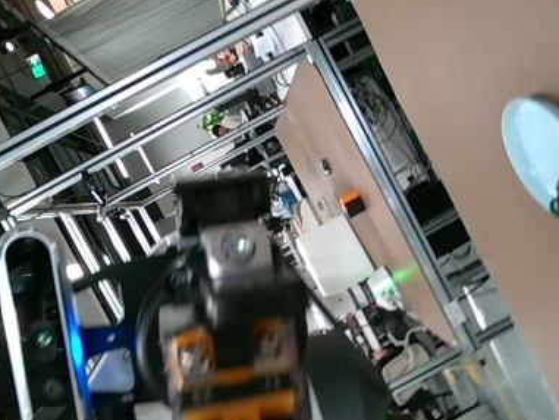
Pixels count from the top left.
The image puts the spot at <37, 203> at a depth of 200.5cm.
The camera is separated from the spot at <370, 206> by 225.4cm.
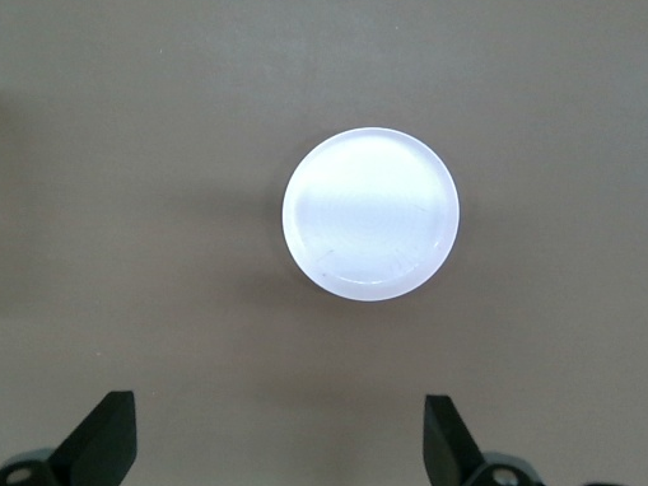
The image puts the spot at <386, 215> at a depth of 52.8cm.
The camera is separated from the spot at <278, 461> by 60.3cm.
